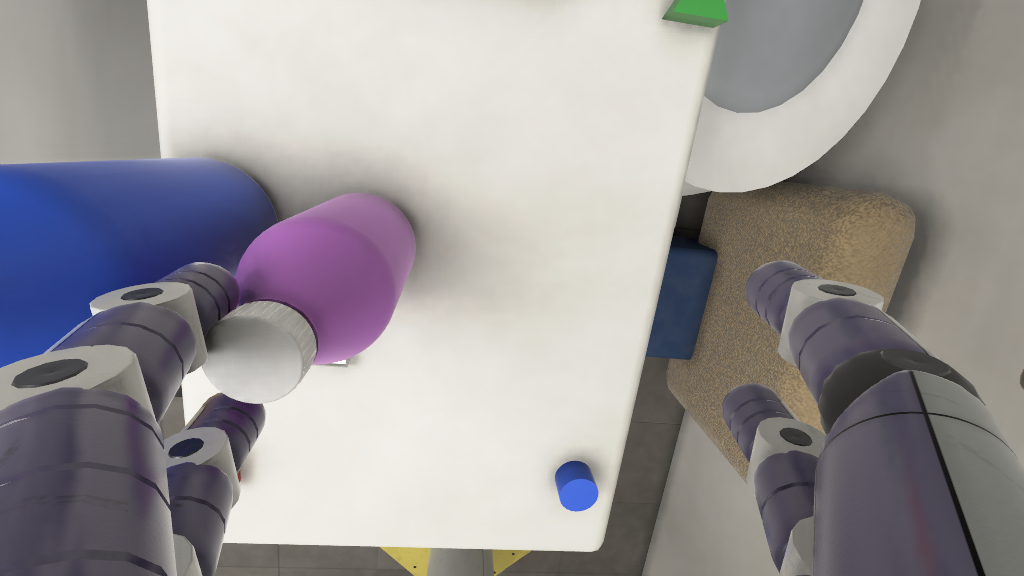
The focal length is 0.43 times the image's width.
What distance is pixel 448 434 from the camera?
0.41m

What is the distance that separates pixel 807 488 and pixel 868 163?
0.94m

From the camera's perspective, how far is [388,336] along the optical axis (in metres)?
0.38

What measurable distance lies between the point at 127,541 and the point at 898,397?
0.13 m

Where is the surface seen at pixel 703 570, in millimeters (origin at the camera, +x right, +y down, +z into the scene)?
(516, 760, 1230)

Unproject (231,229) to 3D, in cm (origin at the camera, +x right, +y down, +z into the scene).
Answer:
(-16.9, -3.5, 27.5)

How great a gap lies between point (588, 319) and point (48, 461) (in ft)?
1.15

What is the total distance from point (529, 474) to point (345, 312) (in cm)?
29.4

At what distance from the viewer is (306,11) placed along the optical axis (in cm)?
30.7

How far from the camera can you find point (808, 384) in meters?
0.13

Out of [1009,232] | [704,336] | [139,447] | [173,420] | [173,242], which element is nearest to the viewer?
[139,447]

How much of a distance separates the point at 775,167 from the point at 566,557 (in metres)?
1.39

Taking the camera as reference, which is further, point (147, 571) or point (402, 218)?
point (402, 218)

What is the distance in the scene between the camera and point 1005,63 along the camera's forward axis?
0.64 m

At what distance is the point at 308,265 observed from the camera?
0.20 metres

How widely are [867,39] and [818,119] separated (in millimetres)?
118

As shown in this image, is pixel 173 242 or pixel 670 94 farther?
pixel 670 94

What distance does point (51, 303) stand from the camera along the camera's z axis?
17.1 centimetres

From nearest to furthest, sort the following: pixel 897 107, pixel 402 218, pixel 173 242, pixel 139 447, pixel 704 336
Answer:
1. pixel 139 447
2. pixel 173 242
3. pixel 402 218
4. pixel 897 107
5. pixel 704 336

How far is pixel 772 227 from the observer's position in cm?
87.5

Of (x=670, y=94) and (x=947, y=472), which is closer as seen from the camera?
(x=947, y=472)

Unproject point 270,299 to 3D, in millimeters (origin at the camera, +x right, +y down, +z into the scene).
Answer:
(-94, 4, 178)

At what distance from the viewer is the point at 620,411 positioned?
0.42 metres
